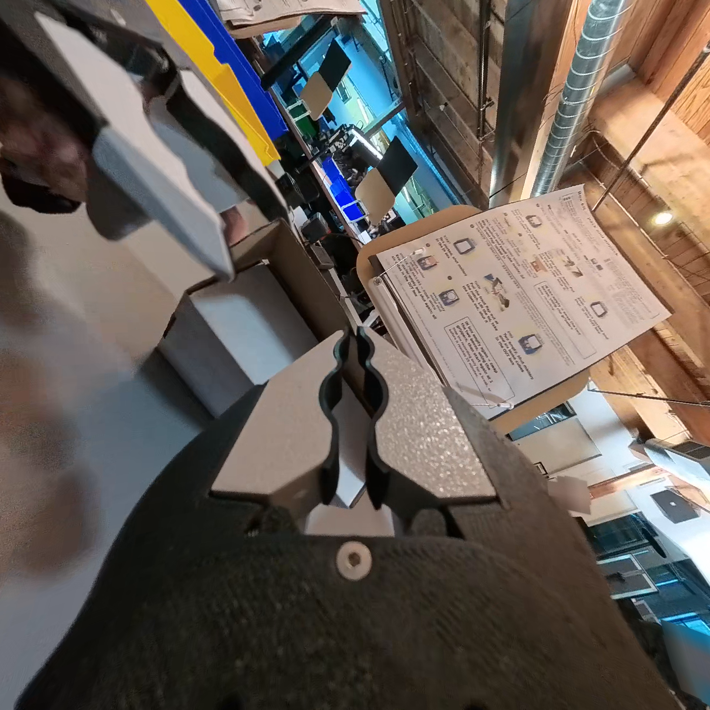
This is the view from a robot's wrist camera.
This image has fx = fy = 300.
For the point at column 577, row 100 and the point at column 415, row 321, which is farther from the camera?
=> point at column 577, row 100
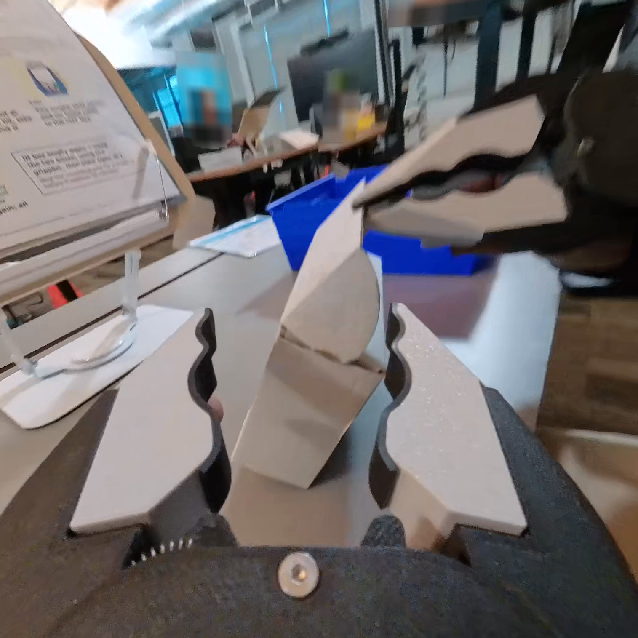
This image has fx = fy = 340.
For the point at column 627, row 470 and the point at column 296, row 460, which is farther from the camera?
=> point at column 627, row 470
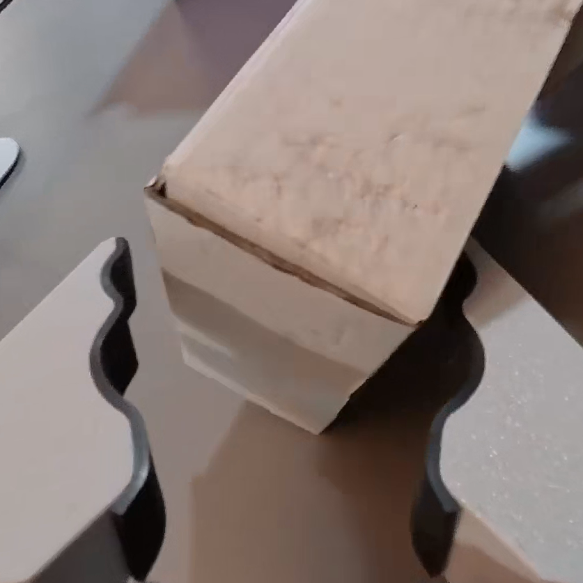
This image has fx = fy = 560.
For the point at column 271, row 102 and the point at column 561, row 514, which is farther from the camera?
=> point at column 271, row 102
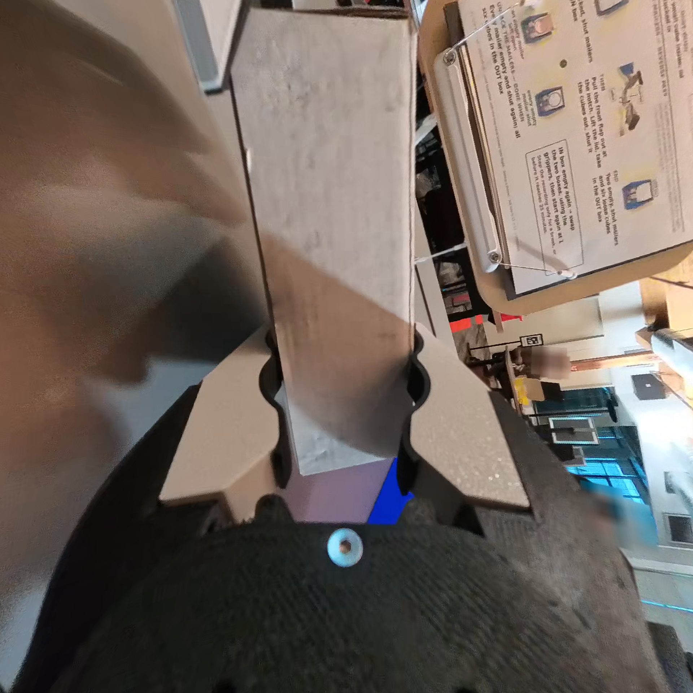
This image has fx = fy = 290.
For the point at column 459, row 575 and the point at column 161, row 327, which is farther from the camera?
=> point at column 161, row 327
